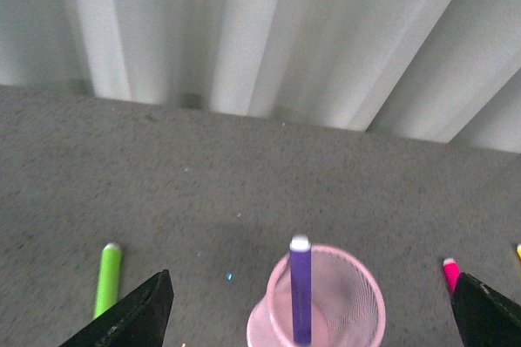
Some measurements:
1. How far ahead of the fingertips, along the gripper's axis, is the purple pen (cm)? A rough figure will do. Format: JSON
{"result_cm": 12}
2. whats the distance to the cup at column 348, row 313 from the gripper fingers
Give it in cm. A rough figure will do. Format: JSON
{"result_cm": 21}
